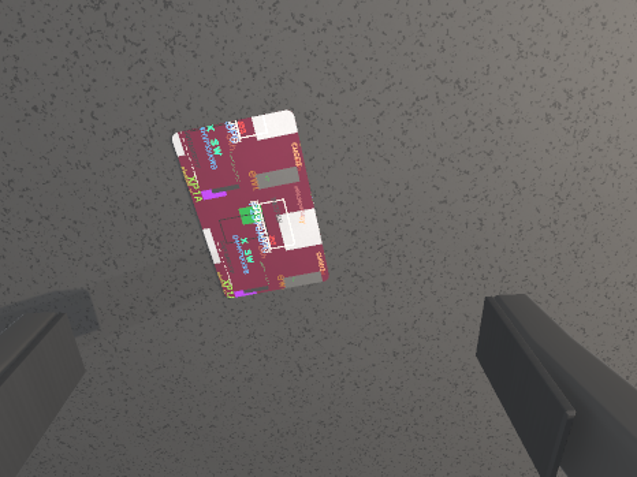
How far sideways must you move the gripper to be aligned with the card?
1.7 cm to the left

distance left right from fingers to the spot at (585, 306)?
15.3 cm to the right

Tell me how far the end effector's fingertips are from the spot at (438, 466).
21.8 cm

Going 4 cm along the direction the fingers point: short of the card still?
yep

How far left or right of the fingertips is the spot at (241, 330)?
2.9 cm to the left

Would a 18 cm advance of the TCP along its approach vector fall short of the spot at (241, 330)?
nope

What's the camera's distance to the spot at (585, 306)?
21.4 cm

